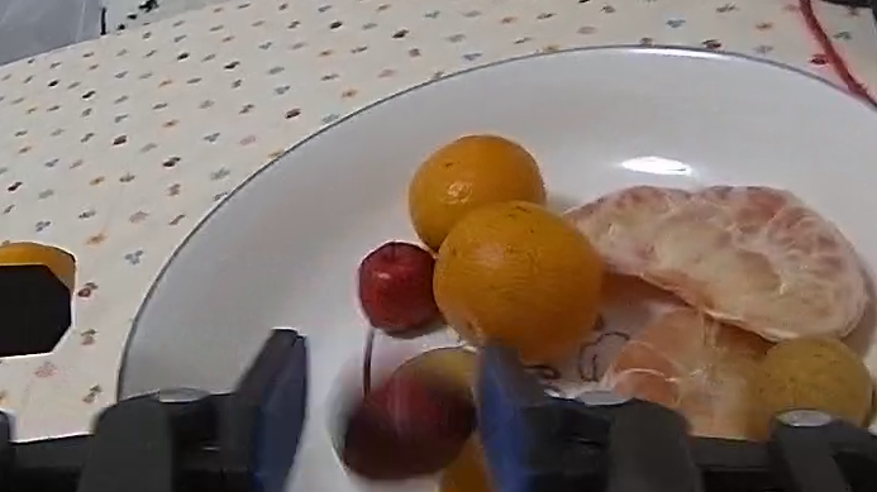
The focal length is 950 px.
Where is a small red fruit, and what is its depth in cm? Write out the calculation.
Location: (394, 285)
Edges: (393, 242), (399, 332)
Apparent size = √((399 − 393)² + (332 − 242)²) = 90 px
True size ≈ 2.5 cm
Depth = focal length × true size / apparent size = 950 × 2.5 / 90 = 26.4 cm
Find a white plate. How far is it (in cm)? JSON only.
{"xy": [604, 119], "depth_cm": 28.3}
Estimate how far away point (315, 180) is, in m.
0.289
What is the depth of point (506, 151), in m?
0.259
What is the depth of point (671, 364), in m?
0.194
